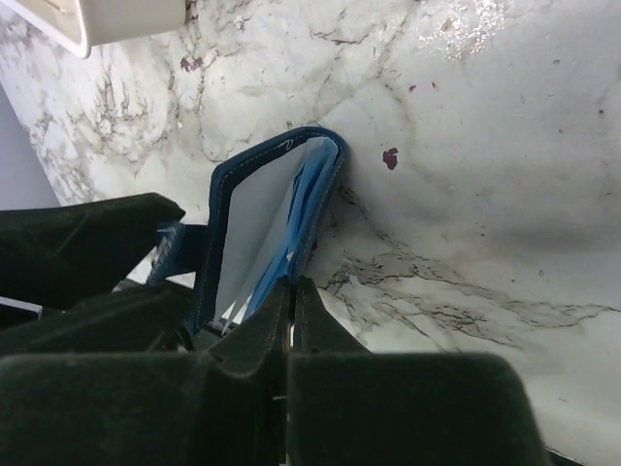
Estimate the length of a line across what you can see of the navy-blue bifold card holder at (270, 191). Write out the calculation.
True size ≈ 4.6 cm
Opposite edges: (211, 183), (303, 267)
Size in pixels = √((303 - 211)² + (267 - 183)²) = 125 px
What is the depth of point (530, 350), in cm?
15.6
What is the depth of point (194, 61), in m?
0.227
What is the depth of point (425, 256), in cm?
17.3
